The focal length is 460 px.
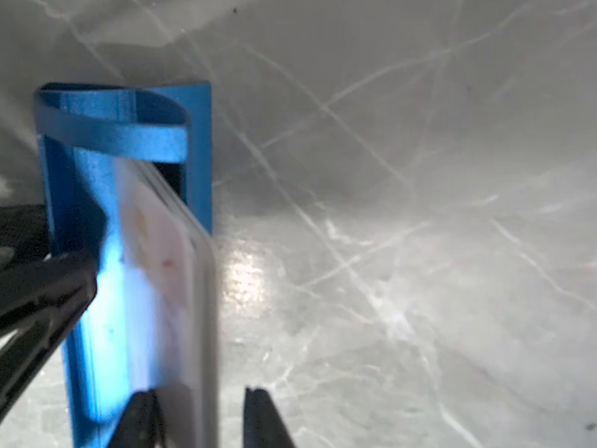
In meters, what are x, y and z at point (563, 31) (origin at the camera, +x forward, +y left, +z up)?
(0.123, -0.063, 0.045)

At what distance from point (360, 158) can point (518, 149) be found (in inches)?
1.59

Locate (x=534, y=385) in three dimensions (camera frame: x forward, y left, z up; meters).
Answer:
(0.168, -0.068, -0.044)

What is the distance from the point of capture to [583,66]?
12.8 cm

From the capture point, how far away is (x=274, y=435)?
0.263 feet

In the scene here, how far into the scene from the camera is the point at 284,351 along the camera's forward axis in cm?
15.2

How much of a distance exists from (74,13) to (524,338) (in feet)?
0.510

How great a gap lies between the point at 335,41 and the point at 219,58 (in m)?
0.029

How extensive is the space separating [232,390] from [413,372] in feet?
0.185

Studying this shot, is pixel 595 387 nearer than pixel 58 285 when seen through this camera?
No

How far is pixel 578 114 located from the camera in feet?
0.436

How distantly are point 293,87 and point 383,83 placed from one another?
0.90 inches

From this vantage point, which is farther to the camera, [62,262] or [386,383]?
[386,383]

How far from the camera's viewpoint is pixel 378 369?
15.8 centimetres

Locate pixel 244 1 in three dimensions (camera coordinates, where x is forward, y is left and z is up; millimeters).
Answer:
(107, 13, 52)

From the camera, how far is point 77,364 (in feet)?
0.424

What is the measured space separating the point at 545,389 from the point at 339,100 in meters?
0.108

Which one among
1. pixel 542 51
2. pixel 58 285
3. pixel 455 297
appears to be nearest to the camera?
pixel 58 285

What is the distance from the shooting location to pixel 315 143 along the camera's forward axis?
12.5 centimetres

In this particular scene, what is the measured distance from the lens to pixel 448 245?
5.65 inches

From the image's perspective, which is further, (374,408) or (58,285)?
(374,408)

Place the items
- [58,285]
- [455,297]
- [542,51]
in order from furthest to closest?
[455,297] → [542,51] → [58,285]

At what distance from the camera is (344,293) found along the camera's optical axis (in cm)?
14.6
